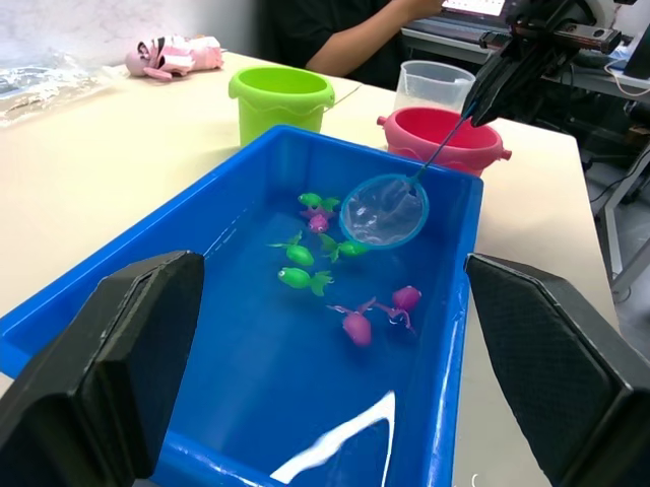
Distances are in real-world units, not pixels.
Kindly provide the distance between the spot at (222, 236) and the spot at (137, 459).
10.8 inches
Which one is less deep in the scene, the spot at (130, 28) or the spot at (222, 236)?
the spot at (222, 236)
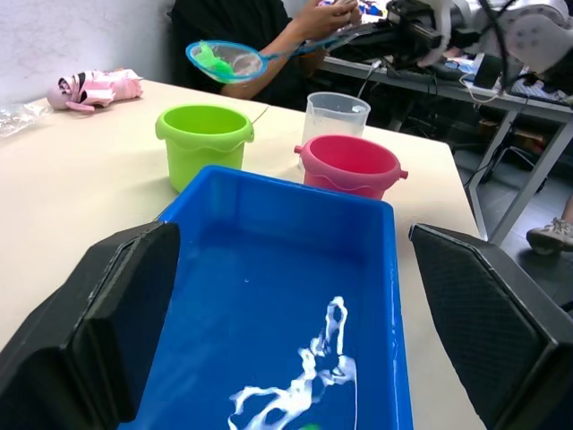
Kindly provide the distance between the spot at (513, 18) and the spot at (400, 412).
15.6 inches
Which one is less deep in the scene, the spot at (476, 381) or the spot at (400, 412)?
the spot at (476, 381)
